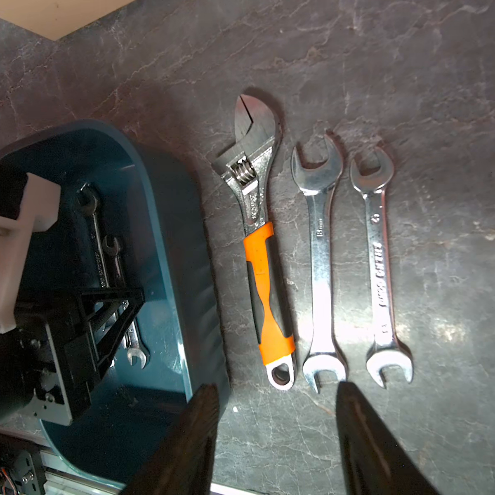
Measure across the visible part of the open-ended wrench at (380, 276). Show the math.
Physical span ≈ 12.2 cm
Edge pixels: (371, 173), (389, 366)
Span in the image = √((389 - 371)² + (366 - 173)²) = 194 px
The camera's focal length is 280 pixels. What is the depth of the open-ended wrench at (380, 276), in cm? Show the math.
Depth = focal length · physical span / span in the image = 280 · 12.2 / 194 = 17.6 cm
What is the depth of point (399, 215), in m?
0.179
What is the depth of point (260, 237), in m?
0.199
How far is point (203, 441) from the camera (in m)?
0.081
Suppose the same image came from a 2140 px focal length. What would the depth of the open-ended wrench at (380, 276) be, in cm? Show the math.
Depth = focal length · physical span / span in the image = 2140 · 12.2 / 194 = 134.6 cm
